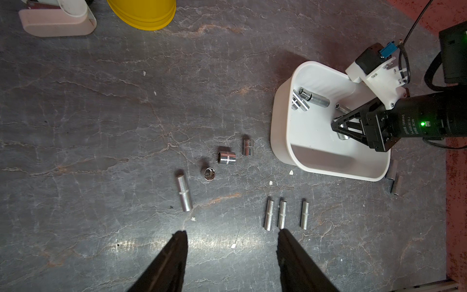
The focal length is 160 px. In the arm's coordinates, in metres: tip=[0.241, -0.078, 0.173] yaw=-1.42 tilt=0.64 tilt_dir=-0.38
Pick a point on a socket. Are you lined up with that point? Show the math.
Socket: at (343, 136)
Where the gripper would land, going straight down: (193, 188)
Offset right in the picture ≈ 0.317 m
Offset up in the picture ≈ 0.086 m
Picture right, in the arm's axes = (cos(yaw), sin(yaw)) = (cos(-1.42), sin(-1.42)) = (0.150, -0.989)
Picture up, in the arm's axes = (-sin(yaw), cos(yaw)) = (0.989, 0.150)
Move = offset right * picture right + offset up * picture up = 0.317 * (0.150, -0.989) + 0.086 * (0.989, 0.150) = (0.133, -0.301) m
Target = tip + move = (0.241, -0.078) + (0.133, -0.301) = (0.374, -0.379) m
Length of the move = sqrt(0.133^2 + (-0.301)^2) = 0.329 m
Lined up (within 0.02 m)? 0.329 >= 0.02, so no
